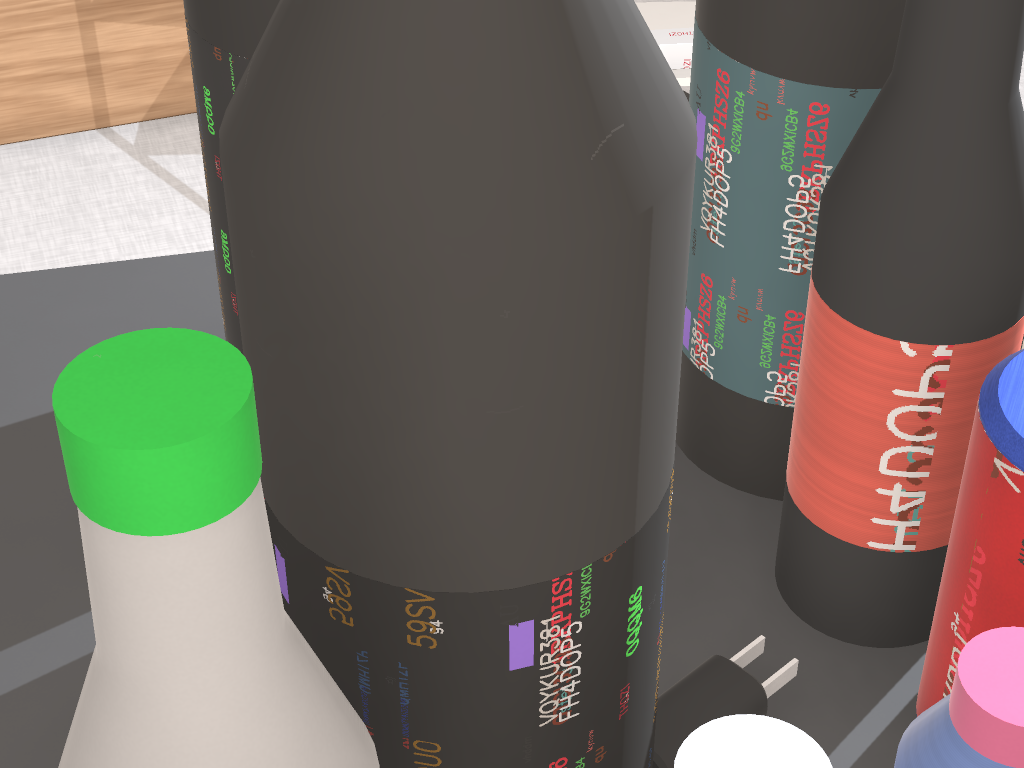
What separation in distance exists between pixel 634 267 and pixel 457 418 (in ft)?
0.135

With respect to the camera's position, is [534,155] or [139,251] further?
[139,251]

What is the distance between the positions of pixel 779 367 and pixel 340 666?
0.238 metres

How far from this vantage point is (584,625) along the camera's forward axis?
35.8 centimetres

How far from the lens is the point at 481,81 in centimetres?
29.0

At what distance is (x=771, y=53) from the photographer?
50.1 centimetres

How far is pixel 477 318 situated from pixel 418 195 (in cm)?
2.4

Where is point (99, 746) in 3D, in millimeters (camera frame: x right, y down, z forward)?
(-69, 61, 300)

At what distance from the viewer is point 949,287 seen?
460 mm

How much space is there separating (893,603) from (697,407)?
101 mm

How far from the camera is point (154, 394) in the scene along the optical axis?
0.268 metres

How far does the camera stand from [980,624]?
463 millimetres

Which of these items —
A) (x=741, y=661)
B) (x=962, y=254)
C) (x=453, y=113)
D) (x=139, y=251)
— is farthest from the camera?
(x=139, y=251)

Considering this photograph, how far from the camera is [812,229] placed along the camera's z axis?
529 millimetres

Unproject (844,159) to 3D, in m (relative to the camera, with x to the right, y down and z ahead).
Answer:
(0.089, -0.060, 0.475)

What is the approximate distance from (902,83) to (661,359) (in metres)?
0.153

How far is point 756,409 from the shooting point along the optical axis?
22.68 inches

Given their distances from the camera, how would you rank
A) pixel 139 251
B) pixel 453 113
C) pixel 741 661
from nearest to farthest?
pixel 453 113 < pixel 741 661 < pixel 139 251

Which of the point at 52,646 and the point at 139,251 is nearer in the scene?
the point at 52,646

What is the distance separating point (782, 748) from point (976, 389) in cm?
17.8

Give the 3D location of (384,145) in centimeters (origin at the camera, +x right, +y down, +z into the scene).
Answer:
(-2.1, -3.9, 29.3)

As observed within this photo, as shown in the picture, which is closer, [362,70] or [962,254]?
[362,70]

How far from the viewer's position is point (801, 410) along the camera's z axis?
0.517 metres
